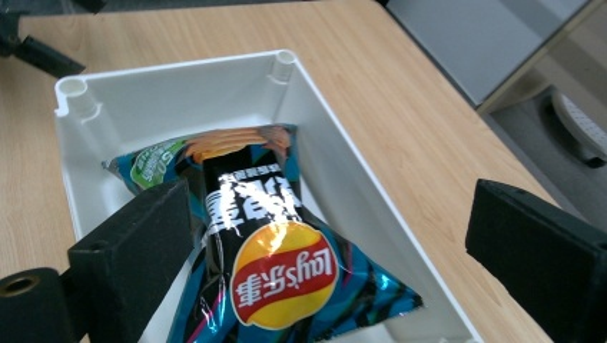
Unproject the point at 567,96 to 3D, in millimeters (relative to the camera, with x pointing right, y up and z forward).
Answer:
(942, 269, 1093)

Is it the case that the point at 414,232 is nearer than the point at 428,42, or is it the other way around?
the point at 414,232

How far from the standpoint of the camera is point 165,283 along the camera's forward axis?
78mm

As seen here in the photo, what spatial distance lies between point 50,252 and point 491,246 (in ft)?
0.923

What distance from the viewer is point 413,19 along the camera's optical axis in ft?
4.975

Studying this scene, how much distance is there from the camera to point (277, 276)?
15.7 cm

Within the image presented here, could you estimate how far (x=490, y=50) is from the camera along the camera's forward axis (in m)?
1.250

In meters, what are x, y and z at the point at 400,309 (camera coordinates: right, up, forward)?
(0.062, -0.086, 0.195)

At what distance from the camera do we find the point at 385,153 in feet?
1.192

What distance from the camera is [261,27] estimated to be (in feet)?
1.369

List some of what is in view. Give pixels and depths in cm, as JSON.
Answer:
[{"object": "shiny blue-and-black crisp bag", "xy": [272, 263], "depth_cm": 15.8}]

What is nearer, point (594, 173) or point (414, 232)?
point (414, 232)

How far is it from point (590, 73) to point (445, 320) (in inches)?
49.59

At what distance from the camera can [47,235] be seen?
23.4 cm

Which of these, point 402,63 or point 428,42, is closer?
point 402,63

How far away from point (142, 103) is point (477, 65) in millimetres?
1429

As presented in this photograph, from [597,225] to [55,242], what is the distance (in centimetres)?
178.5

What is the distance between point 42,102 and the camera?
0.286 m
